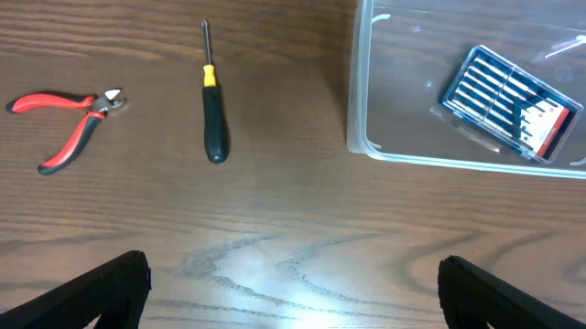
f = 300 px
- the pack measured width (cm): 8.0
- physical length of the pack (cm): 14.2
- measured distance the pack at (510, 102) to the yellow collar at (210, 76) (cm): 32.6
